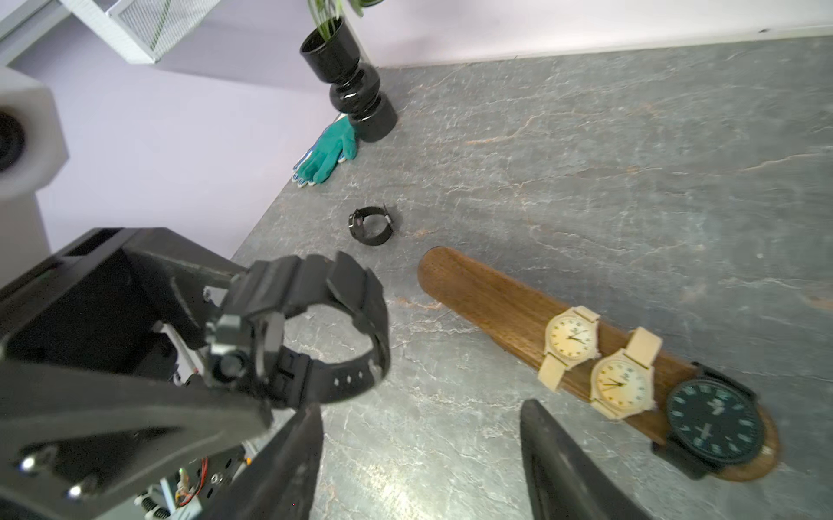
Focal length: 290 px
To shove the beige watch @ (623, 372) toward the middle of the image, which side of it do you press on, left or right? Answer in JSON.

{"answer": "right"}

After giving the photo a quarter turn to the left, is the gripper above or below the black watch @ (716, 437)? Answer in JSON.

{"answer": "below"}

